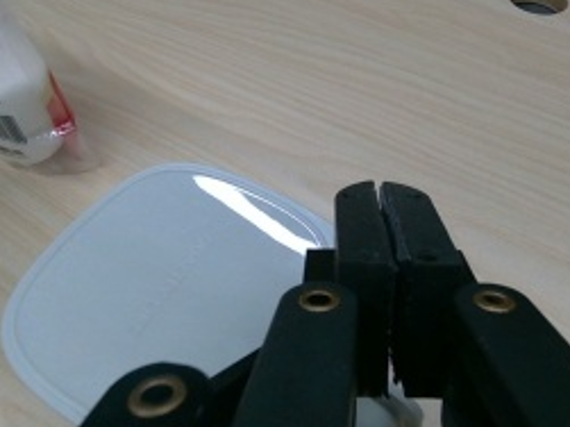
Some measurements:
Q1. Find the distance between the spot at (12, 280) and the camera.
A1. 0.275 m

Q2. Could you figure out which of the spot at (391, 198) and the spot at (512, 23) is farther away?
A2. the spot at (512, 23)

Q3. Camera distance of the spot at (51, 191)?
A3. 0.310 m

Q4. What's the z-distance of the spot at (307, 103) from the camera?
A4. 0.337 m

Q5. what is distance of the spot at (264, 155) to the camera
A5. 0.312 m

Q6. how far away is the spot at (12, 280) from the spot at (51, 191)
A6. 0.059 m

